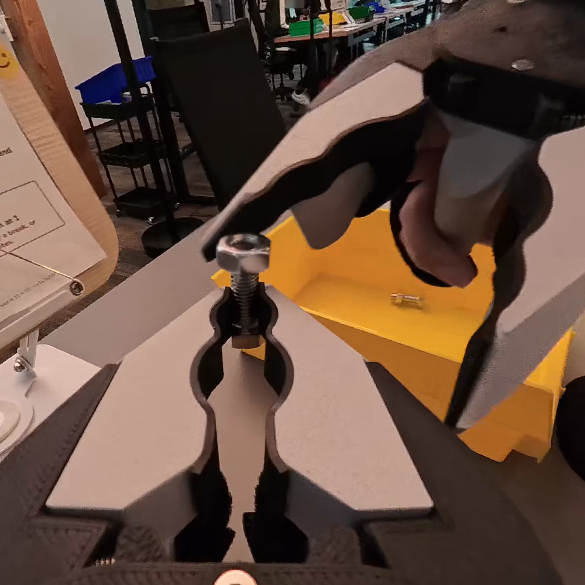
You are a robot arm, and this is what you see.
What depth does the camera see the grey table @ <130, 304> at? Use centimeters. 52.4 cm
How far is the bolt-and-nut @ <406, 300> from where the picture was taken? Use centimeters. 48.9 cm
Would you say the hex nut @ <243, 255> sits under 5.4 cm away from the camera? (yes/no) no
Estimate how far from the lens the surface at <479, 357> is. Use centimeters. 9.6 cm
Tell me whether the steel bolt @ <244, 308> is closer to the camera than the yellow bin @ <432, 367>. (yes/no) yes
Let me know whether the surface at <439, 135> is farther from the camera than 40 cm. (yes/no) no
